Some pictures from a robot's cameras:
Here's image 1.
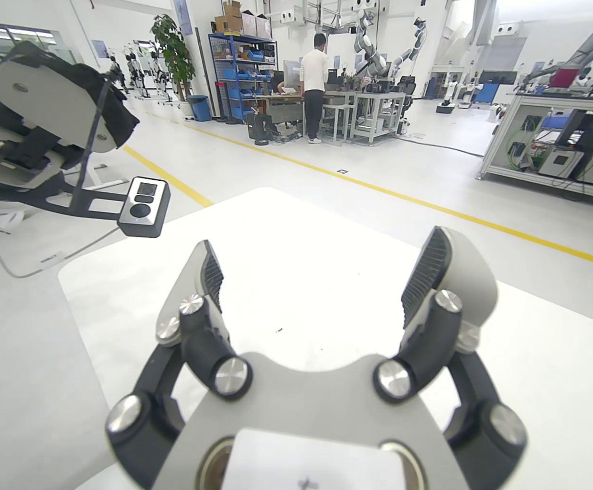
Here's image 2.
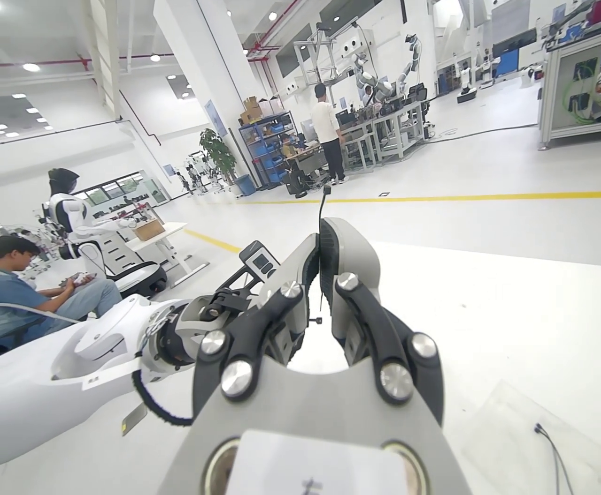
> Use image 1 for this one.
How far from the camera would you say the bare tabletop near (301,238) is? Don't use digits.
two feet
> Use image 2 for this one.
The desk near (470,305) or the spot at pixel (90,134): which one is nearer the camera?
the desk near (470,305)
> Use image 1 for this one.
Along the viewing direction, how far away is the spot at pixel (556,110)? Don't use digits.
six feet
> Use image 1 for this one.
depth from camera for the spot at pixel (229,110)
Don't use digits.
fifteen feet
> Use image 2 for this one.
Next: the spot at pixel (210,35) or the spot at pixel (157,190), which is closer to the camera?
the spot at pixel (210,35)
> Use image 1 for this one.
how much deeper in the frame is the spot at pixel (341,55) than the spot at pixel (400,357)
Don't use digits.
twelve feet
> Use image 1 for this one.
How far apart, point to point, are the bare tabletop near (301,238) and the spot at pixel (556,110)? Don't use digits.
eleven feet
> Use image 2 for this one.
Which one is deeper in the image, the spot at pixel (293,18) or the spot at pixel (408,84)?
the spot at pixel (293,18)
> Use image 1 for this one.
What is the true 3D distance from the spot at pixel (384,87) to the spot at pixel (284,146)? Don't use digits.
seven feet
